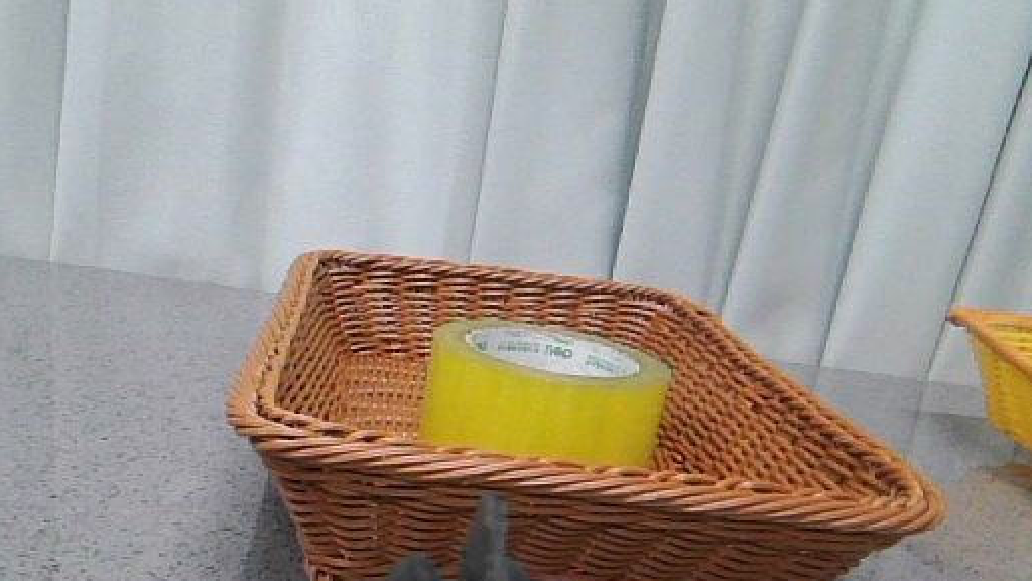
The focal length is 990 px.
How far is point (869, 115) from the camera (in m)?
0.78
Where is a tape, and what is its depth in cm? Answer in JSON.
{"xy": [517, 388], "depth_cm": 40.9}
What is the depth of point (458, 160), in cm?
75.0
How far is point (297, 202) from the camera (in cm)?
76.0
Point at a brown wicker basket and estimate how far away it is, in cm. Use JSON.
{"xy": [768, 495], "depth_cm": 30.7}
